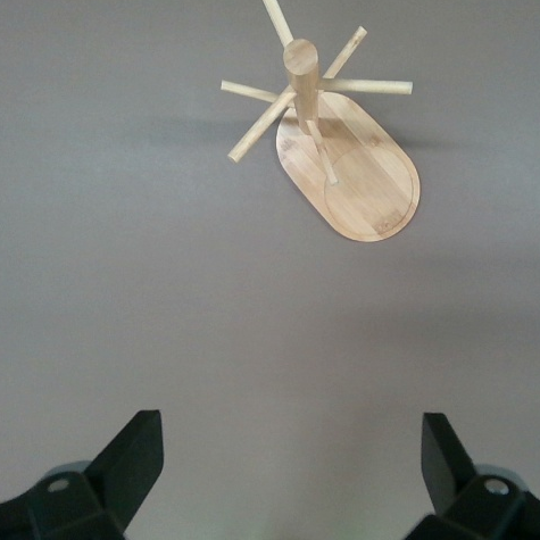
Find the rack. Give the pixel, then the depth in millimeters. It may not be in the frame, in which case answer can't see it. 302,61, 306 millimeters
